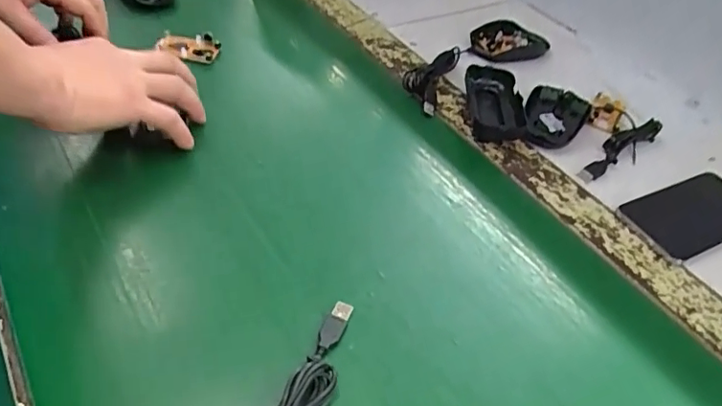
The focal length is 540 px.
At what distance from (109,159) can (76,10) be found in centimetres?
16.9

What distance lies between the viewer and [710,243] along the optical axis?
1.503 ft

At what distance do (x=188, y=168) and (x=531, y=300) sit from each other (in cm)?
31.2

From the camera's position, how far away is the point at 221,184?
0.487m

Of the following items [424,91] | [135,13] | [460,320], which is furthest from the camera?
[135,13]

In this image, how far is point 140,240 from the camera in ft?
1.649

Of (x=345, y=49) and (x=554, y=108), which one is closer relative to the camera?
(x=554, y=108)

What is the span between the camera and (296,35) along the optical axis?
0.689m

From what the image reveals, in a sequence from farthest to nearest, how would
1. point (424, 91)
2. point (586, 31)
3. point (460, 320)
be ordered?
point (586, 31)
point (424, 91)
point (460, 320)

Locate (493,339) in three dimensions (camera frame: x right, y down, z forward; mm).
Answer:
(93, 96, 377)

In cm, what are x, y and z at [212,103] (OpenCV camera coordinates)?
(-14.8, -9.8, 53.3)

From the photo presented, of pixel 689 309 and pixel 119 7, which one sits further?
pixel 119 7

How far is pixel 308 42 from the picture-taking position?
2.247ft

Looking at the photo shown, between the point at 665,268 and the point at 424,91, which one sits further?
the point at 424,91

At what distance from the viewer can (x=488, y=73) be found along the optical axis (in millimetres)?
580

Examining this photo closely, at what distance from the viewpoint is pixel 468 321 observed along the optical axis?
1.261ft

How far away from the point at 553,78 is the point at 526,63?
0.150ft

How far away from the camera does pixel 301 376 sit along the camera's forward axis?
33.2 cm

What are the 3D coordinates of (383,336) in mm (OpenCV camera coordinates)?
(16, 92, 370)

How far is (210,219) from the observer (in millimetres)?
498

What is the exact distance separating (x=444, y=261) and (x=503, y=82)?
0.837 feet

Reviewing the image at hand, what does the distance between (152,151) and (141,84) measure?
0.202 ft

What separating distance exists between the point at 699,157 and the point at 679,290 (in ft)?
0.666
